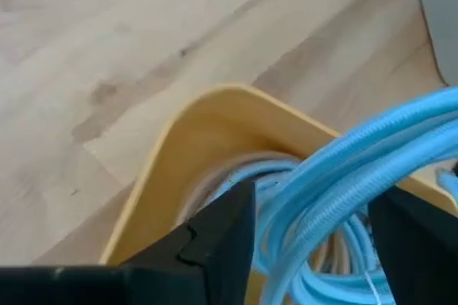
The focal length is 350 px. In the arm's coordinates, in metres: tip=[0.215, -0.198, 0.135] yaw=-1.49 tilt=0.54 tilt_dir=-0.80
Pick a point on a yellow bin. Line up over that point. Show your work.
Yellow bin: at (234, 123)
Spot straight below the gripper: (310, 190)
Error right in the picture ~ 0.015 m, ignoring height (the point only appears left of the landing spot because of the viewpoint)
Error up in the picture ~ 0.020 m
Picture right, in the arm's axes = (cos(yaw), sin(yaw)) = (cos(-1.49), sin(-1.49)) = (0.081, -0.997)
Picture up, in the arm's axes = (-sin(yaw), cos(yaw)) = (0.997, 0.081)
Move = error right * picture right + error up * picture up = 0.015 * (0.081, -0.997) + 0.020 * (0.997, 0.081) = (0.021, -0.013) m
New position = tip + move = (0.215, -0.198) + (0.021, -0.013) = (0.236, -0.211) m
Length of the move = sqrt(0.021**2 + (-0.013)**2) = 0.025 m
Lined up already (within 0.02 m)? 0.025 >= 0.02, so no
